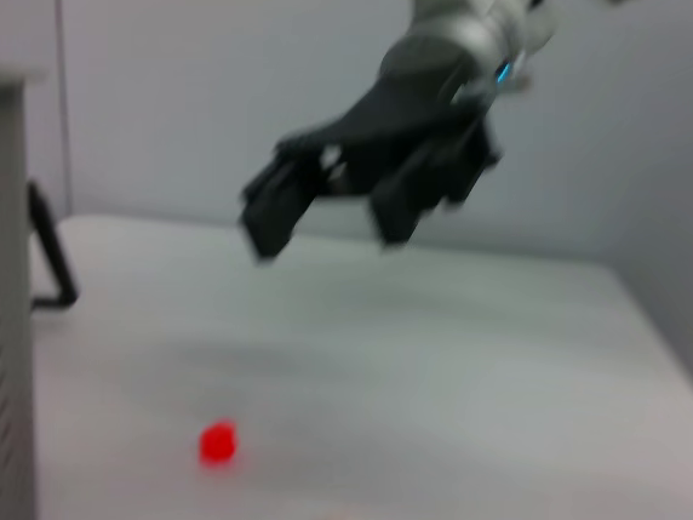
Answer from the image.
closer to camera: point [586, 152] or the red block at [217, 443]? Use a full sentence.
In the depth comparison of point [586, 152] and the red block at [217, 443], the closer one is the red block at [217, 443].
camera to point [16, 12] distance pls
Measure in cm. Use a full sentence.
In this image, the depth of point [16, 12] is roughly 80.8 centimeters.
depth check: point [192, 354] vs point [338, 39], which is farther
Use a full sentence.
From the camera's viewpoint, the farther of point [192, 354] and point [338, 39] is point [338, 39].
What's the z-distance of point [303, 57] from the camera in cm? Use a full sentence.
The estimated depth of point [303, 57] from the camera is 79.1 centimeters.
What's the camera depth reading for point [634, 96] in cm? Use a full sentence.
The estimated depth of point [634, 96] from the camera is 75.7 centimeters.
Estimate depth: point [162, 478]. Measure in cm. Tell me briefly.
The range from the camera to point [162, 478] is 35.9 centimeters.
